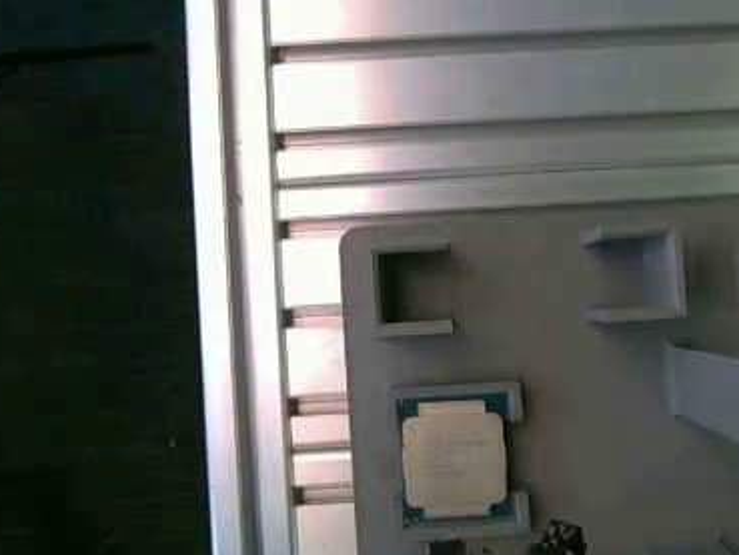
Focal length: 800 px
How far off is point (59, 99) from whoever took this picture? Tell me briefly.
I'd say 1.25 meters.
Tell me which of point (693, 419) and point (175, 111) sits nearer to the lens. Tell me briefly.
The nearer one is point (693, 419).
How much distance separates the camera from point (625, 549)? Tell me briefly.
Roughly 0.34 meters.
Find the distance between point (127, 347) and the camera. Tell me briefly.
1.24 meters, roughly.
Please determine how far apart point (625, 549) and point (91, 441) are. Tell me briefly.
About 1.04 meters apart.
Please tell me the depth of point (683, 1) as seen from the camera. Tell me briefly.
Its depth is about 0.35 meters.
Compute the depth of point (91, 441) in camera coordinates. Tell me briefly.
1.24 meters or so.
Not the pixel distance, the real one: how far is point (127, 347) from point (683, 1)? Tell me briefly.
Around 1.05 meters, point to point.
